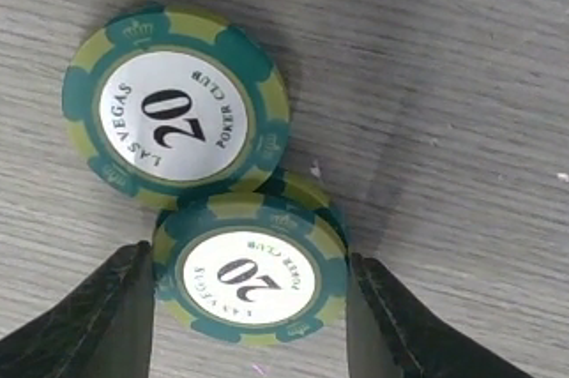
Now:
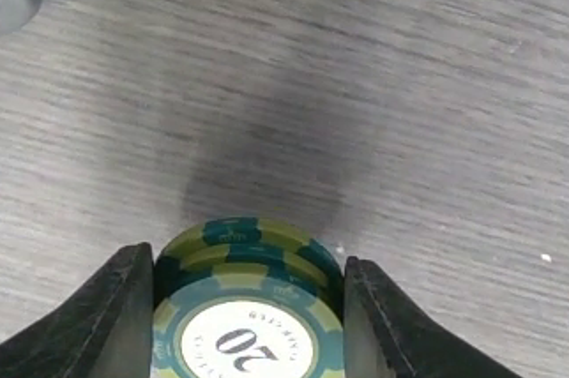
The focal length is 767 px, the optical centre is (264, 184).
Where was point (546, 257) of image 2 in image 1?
[564, 176]
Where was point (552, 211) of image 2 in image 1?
[567, 116]
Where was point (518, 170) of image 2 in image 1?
[522, 65]
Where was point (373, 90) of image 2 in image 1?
out of view
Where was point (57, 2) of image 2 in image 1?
out of view
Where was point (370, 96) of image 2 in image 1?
out of view
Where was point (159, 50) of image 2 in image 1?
out of view
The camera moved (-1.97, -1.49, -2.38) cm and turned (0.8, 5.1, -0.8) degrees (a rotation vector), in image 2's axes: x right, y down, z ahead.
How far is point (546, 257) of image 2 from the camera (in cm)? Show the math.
In image 1: (564, 176)
Lens distortion: small
Corrected for the turn = (564, 176) rotated by (-0.8, -5.1, 0.8) degrees = (488, 190)
Disparity in y = 190 - 257 = -67 px
Pixels from centre = 190 - 184 = 6 px
Depth = (focal length * move down - pixels from centre * move ahead) / disparity = (767 * (-1.49) - 6 * (-2.38)) / (-67) = (-1142.83 - (-14.28)) / (-67) = -1128.55 / (-67) = 16.8 cm
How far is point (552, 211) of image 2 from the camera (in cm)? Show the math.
In image 1: (567, 116)
Lens distortion: small
Corrected for the turn = (567, 116) rotated by (-0.8, -5.1, 0.8) degrees = (491, 132)
Disparity in y = 132 - 211 = -79 px
Pixels from centre = 132 - 184 = -52 px
Depth = (focal length * move down - pixels from centre * move ahead) / disparity = (767 * (-1.49) - (-52) * (-2.38)) / (-79) = (-1142.83 - 123.76) / (-79) = -1266.59 / (-79) = 16.0 cm
